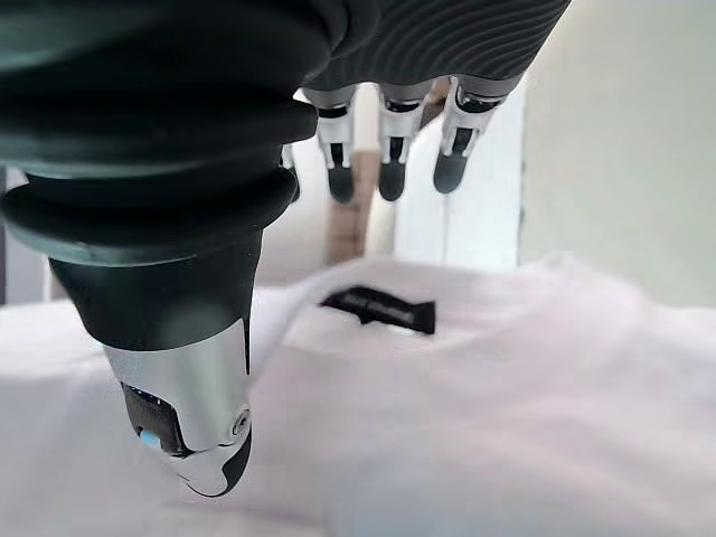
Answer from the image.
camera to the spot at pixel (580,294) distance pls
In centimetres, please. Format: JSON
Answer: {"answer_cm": 19.3}
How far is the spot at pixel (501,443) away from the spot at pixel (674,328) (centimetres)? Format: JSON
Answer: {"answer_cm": 11.2}
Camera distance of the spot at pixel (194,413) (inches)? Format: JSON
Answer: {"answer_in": 2.5}
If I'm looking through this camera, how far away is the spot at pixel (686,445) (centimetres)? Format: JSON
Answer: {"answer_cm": 12.8}
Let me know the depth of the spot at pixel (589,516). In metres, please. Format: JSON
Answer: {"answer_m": 0.112}
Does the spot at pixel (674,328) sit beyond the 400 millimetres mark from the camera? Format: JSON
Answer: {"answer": false}
